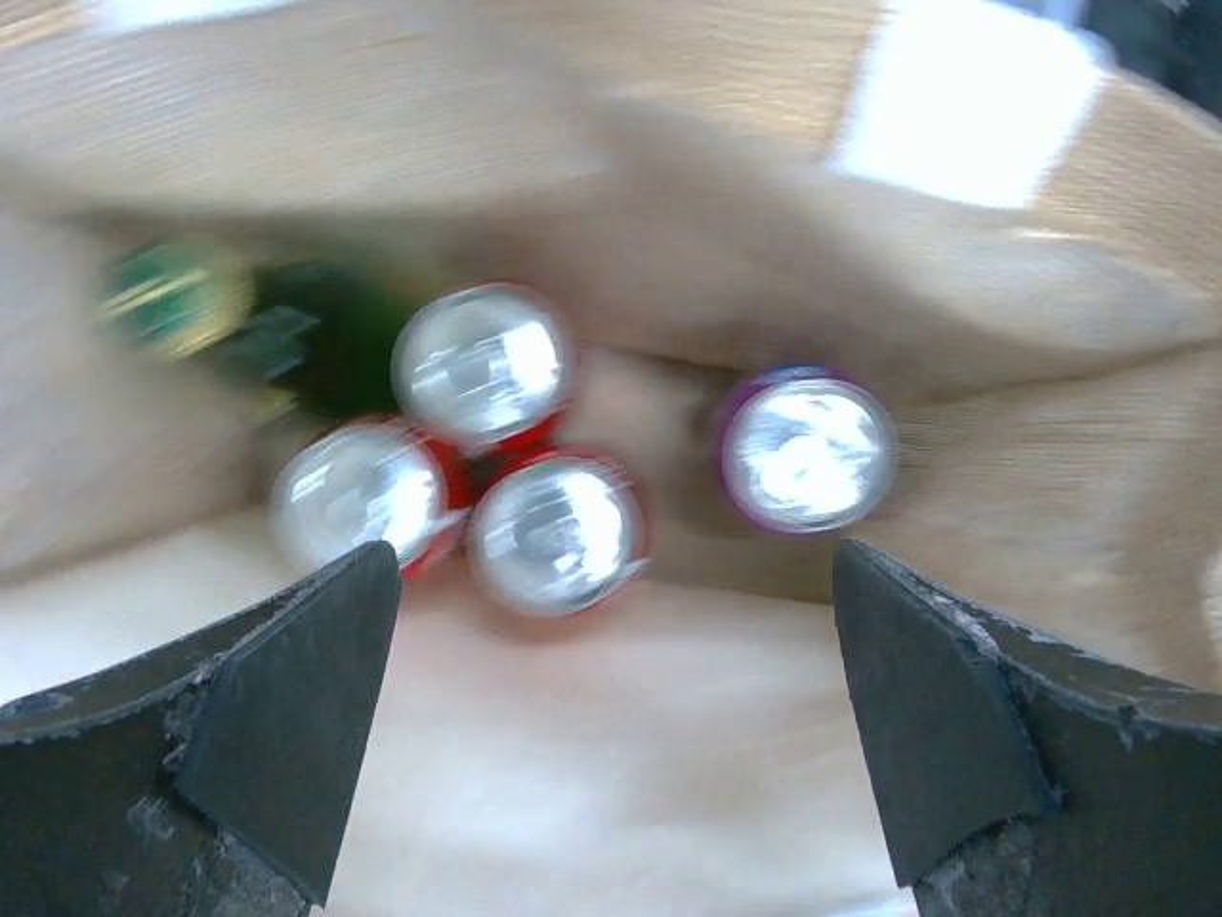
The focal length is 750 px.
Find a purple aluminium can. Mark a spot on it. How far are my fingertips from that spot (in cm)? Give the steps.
Where the fingertips would meet: at (610, 553), depth ~ 14.9 cm
Purple aluminium can: at (808, 449), depth ~ 26.0 cm
Ahead = object depth - fingertip depth = 26.0 - 14.9 = 11.1 cm
Right of the fingertips ~ 6.7 cm
Down from the fingertips ~ -2.2 cm
Distance = sqrt(ahead**2 + right**2 + down**2) = sqrt(11.1**2 + 6.7**2 + (-2.2)**2) = 13.2 cm
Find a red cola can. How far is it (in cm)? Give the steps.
Position in the image: (485, 358)
Opposite edges: (400, 400), (572, 343)
Size in the image = sqrt((572 - 400)**2 + (400 - 343)**2) = 181 px
Actual size ~ 6.4 cm
Distance = focal length * actual size / size in the image = 750 * 6.4 / 181 = 26.5 cm
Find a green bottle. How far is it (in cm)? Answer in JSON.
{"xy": [302, 333], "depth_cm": 24.2}
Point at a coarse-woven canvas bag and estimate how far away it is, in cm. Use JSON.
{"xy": [638, 157], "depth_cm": 19.1}
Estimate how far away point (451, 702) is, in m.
0.28
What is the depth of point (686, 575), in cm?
37.3
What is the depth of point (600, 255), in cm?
26.7
